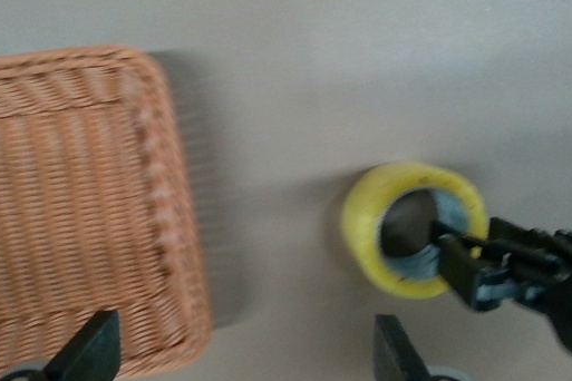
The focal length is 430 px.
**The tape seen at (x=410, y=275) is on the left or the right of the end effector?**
right

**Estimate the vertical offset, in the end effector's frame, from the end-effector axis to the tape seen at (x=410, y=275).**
down by 1.5 in

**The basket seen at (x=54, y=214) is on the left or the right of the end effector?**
left

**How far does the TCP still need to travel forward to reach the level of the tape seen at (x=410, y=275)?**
about 7.5 in

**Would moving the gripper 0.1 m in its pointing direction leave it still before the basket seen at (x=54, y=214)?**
yes

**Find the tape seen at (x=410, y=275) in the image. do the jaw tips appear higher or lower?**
lower

